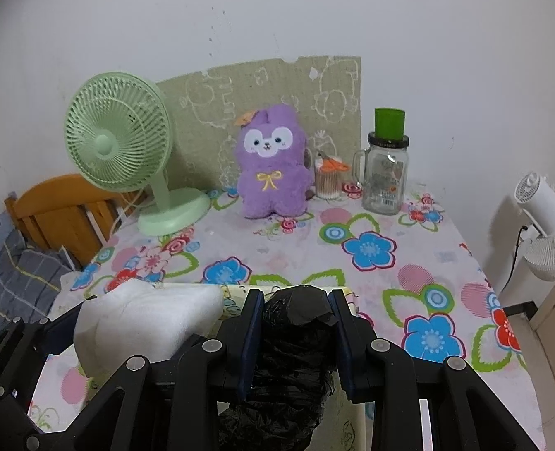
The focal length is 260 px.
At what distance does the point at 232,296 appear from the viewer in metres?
0.204

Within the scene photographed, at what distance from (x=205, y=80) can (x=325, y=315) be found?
20.99 inches

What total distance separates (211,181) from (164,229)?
0.186m

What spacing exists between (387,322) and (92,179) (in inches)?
20.41

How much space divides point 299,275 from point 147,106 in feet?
1.094

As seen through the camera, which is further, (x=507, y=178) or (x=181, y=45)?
(x=507, y=178)

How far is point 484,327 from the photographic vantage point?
214 millimetres

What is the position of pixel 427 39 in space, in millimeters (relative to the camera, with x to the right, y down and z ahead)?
(296, -388, 350)

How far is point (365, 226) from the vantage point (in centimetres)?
41.1

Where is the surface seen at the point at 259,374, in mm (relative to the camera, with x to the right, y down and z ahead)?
(-8, 62, 93)

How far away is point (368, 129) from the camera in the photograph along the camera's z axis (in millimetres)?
489

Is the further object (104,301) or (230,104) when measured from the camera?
(230,104)

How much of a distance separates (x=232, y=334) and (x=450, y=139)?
0.606 metres

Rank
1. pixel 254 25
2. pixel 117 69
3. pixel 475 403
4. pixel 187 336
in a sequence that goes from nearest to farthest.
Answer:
1. pixel 475 403
2. pixel 187 336
3. pixel 254 25
4. pixel 117 69

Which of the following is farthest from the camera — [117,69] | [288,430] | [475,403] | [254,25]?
[117,69]

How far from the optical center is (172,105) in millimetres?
500

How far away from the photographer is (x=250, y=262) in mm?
375

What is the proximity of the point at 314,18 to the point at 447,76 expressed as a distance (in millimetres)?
304

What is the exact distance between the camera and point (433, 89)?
16.13 inches

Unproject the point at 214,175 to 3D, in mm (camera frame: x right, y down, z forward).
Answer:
(-153, -120, 591)

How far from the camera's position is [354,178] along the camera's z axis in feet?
1.728

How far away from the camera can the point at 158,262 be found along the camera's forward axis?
400 millimetres

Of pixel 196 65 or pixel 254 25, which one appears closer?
pixel 254 25
